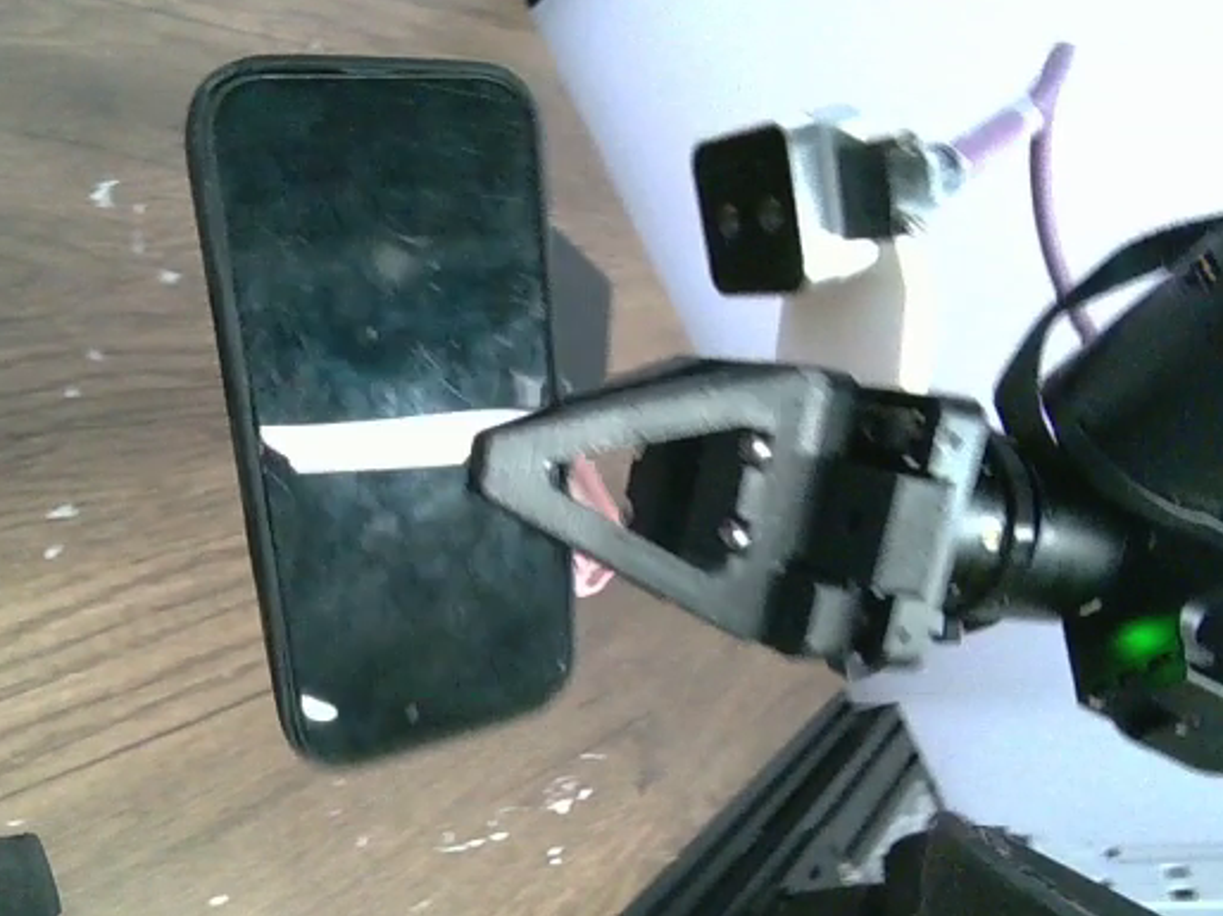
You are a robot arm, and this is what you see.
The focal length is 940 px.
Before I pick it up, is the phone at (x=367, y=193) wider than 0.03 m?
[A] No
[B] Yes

[B]

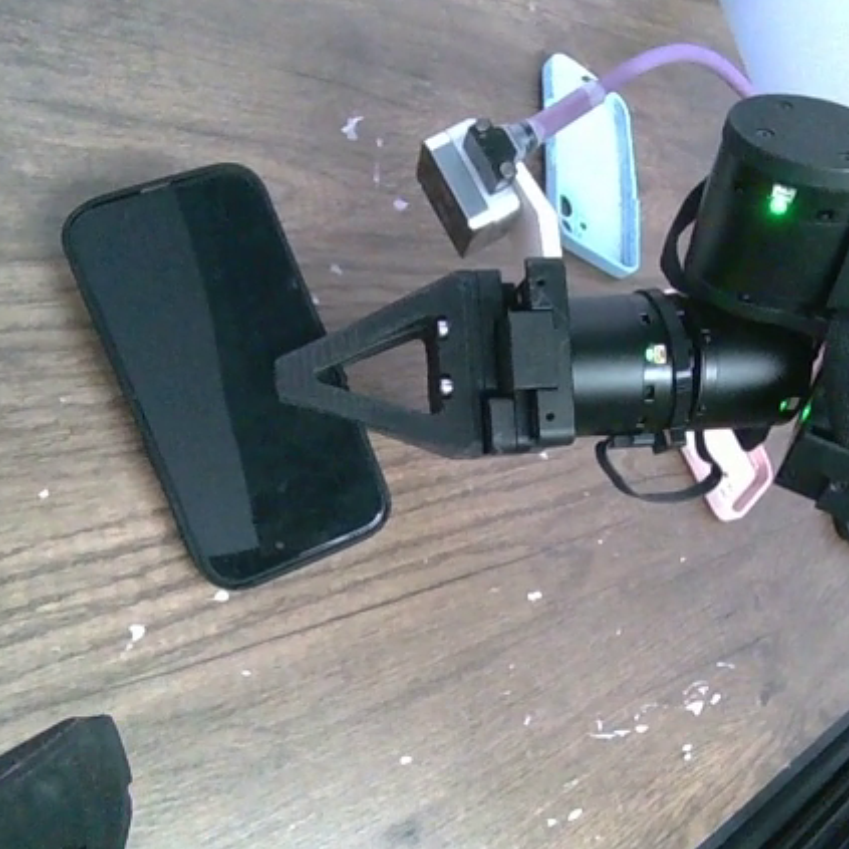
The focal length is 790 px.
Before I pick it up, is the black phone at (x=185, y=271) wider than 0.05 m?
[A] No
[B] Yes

[B]

